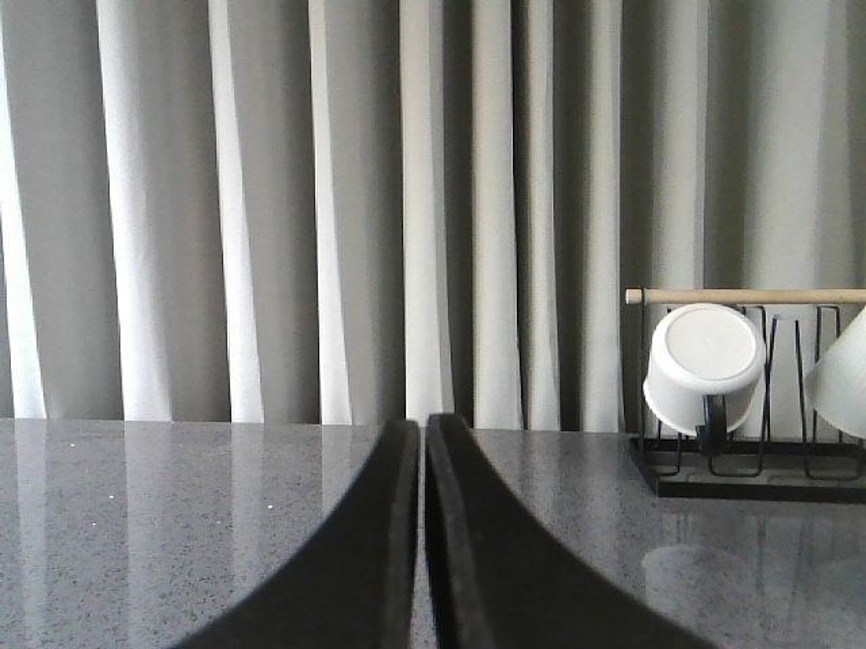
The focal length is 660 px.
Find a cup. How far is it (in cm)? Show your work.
Location: (708, 352)
Endpoints: (681, 432), (723, 306)
Span in the image = √((723 - 681)² + (432 - 306)²) = 133 px
Physical span ≈ 11.7 cm
Depth = focal length · physical span / span in the image = 660 · 11.7 / 133 = 58.1 cm
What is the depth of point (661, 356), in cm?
56.3
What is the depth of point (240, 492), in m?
0.602
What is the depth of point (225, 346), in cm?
87.6
